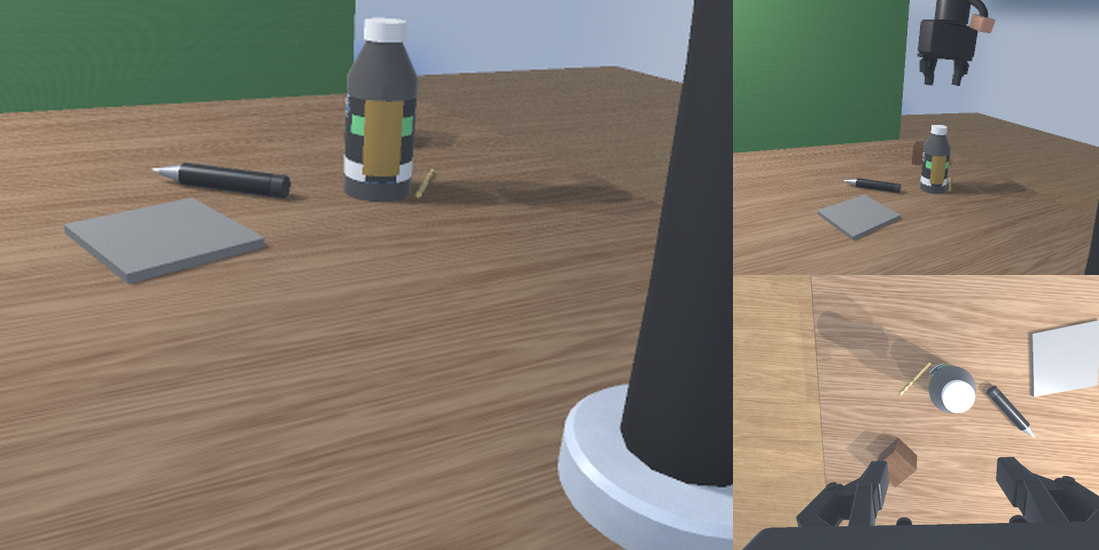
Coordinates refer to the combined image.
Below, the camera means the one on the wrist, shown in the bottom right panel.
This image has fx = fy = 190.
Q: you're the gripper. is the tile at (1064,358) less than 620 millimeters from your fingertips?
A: Yes.
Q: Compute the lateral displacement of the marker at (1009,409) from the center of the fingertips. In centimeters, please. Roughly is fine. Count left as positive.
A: -12
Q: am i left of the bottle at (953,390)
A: Yes.
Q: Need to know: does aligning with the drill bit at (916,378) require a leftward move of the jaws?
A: Yes.
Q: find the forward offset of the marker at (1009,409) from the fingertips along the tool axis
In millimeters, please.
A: 187
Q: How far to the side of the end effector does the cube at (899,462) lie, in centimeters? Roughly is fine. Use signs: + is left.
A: +5
